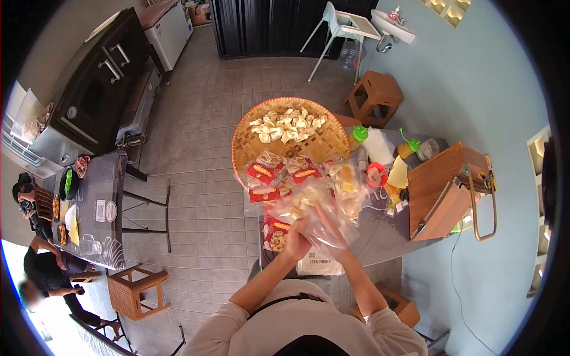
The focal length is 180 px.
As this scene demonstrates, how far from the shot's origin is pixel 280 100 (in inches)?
27.72

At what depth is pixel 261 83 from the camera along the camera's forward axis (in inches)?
66.70

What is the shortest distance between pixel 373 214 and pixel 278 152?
1.505ft

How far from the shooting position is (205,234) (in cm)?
128.8

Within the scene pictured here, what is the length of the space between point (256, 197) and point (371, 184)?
0.450 metres

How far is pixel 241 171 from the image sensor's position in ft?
2.074

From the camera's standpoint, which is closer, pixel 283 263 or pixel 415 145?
pixel 283 263

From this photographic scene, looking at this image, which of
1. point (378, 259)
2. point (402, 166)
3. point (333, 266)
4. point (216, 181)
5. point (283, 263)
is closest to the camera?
point (283, 263)

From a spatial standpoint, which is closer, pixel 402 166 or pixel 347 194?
pixel 347 194

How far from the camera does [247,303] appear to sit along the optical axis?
0.357m

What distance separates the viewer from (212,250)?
4.181 feet

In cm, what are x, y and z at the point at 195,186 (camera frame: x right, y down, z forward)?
(-67.4, 2.9, 139.5)

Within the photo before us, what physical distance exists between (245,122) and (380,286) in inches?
59.88

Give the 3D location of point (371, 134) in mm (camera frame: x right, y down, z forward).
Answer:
(413, -217, 712)

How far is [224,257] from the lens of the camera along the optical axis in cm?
126.5

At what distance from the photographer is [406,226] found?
2.142 ft

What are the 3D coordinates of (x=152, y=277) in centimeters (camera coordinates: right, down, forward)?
(-101.7, 76.5, 106.7)

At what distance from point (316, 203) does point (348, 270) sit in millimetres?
174

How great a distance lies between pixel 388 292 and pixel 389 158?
107.0 cm

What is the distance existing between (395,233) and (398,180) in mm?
234

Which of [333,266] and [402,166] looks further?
[402,166]

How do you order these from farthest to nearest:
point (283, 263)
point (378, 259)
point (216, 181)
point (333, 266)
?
point (216, 181), point (378, 259), point (333, 266), point (283, 263)

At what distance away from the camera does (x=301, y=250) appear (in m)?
0.407
